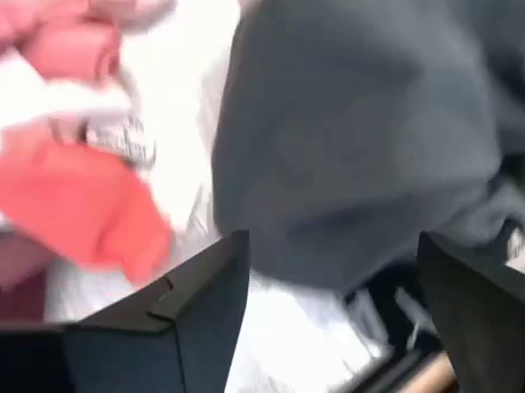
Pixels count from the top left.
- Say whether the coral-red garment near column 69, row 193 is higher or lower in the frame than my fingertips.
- higher
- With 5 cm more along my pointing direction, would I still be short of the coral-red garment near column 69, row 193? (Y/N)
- Y
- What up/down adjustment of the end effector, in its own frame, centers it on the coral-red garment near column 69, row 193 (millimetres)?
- 35 mm down
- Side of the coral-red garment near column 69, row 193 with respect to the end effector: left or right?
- left
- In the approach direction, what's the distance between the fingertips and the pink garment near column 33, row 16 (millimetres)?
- 183 mm
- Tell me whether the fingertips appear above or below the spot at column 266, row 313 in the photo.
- above
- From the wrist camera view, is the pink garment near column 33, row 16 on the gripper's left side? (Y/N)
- Y
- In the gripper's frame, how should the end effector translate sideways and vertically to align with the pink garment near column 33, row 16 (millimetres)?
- 197 mm left, then 76 mm up
